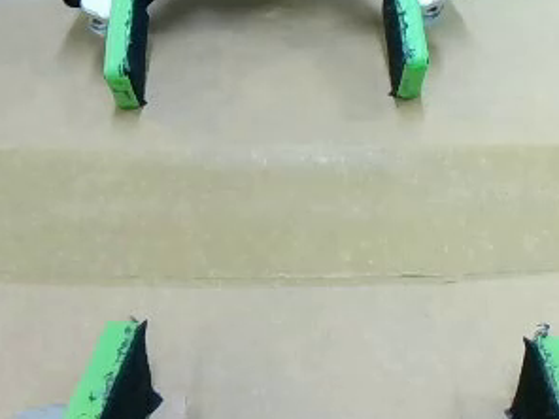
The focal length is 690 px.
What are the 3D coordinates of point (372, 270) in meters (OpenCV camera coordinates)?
(0.024, 0.016, 0.176)

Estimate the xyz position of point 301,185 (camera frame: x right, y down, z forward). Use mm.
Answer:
(6, -7, 197)

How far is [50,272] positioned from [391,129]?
0.364ft

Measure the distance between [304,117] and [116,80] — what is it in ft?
0.200

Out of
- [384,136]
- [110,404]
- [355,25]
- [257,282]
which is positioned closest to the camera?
[110,404]

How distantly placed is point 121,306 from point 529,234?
110 millimetres

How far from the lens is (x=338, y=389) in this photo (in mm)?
149

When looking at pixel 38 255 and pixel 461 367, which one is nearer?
pixel 461 367

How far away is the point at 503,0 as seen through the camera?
0.259 m

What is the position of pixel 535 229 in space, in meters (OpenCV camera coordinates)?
(0.071, 0.006, 0.181)

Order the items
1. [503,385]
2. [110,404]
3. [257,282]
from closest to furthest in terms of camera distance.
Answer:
[110,404] → [503,385] → [257,282]

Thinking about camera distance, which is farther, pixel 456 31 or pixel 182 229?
pixel 456 31

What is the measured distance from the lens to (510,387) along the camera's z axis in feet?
0.482

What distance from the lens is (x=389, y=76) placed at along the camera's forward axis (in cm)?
22.9

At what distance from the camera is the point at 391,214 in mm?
187

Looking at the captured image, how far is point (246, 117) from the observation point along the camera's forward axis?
21.9cm

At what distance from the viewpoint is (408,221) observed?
0.185 m

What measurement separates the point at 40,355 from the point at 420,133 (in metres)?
0.129

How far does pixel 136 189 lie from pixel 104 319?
0.047 metres

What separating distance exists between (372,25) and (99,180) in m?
0.120

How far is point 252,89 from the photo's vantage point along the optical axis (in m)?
0.228

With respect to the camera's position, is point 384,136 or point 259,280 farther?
point 384,136

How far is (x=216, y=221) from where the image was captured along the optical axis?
190 mm
